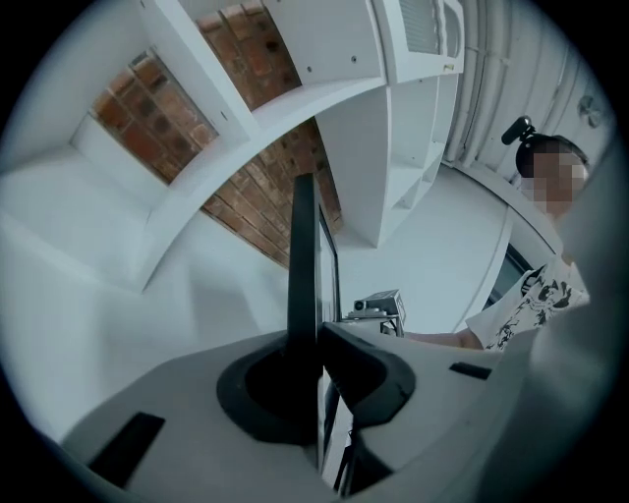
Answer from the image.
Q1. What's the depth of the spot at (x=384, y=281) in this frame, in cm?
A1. 73.5 cm

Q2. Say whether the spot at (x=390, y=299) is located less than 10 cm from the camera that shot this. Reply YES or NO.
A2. NO

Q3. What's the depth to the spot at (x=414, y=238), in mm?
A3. 810 mm

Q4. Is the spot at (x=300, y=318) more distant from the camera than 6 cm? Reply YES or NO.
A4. YES

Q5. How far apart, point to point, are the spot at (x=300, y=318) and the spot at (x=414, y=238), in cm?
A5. 95.4 cm

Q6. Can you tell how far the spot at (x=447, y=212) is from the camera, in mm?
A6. 807 mm

